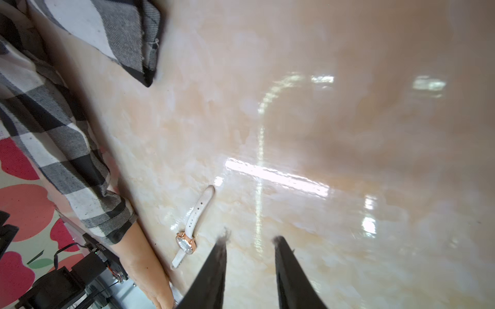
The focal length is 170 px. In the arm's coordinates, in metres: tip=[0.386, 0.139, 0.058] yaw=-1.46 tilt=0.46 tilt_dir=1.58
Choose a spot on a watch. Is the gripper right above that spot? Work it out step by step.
Watch: pixel (184, 238)
Spot straight below the gripper: (275, 196)
Gap right in the picture ≈ -0.117 m
Gap up in the picture ≈ -0.104 m
Picture right, in the arm's axes = (cos(yaw), sin(yaw)) = (cos(-1.46), sin(-1.46)) = (0.111, -0.994)
Picture up, in the arm's axes = (-sin(yaw), cos(yaw)) = (0.994, 0.111)
Move = gap right · picture right + gap up · picture up = -0.117 · (0.111, -0.994) + (-0.104) · (0.994, 0.111) = (-0.116, 0.105) m
Goal = tip + move = (0.386, 0.139) + (-0.116, 0.105) = (0.270, 0.244) m
Distance to move = √((-0.116)² + 0.105²) = 0.156 m
Lined up (within 0.02 m)? 0.156 ≥ 0.02, so no
